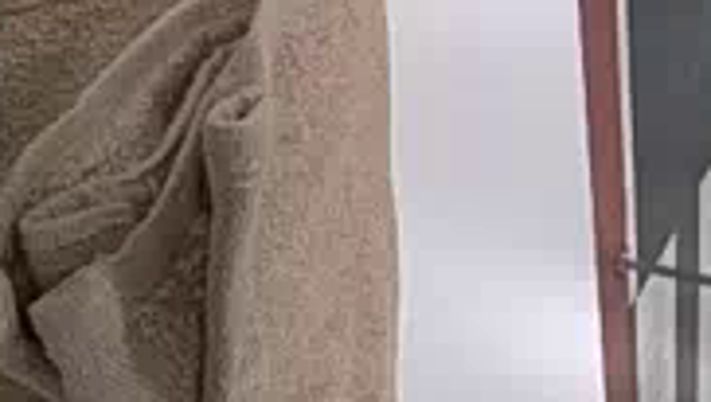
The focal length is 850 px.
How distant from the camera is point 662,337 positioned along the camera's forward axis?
423.4 centimetres

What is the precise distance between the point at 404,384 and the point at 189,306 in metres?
0.294

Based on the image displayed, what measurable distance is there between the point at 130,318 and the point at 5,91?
7.9 cm

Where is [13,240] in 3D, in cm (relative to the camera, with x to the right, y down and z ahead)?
(-5.8, 0.7, 13.7)

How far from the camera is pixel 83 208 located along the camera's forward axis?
0.143 meters

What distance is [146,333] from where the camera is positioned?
13.5 cm

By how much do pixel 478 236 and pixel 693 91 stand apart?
13.046ft

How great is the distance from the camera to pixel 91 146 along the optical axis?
5.80 inches

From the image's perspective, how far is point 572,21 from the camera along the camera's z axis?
1.731 ft

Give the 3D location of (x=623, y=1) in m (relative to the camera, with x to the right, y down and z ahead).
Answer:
(0.933, -0.713, 3.157)

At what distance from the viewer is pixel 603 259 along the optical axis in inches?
132.98

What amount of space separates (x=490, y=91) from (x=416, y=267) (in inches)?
4.08

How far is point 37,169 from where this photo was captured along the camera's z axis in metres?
0.143

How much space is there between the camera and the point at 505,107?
0.469 metres

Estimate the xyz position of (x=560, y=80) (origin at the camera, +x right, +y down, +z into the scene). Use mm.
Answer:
(119, -73, 528)

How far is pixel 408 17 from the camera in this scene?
14.65 inches
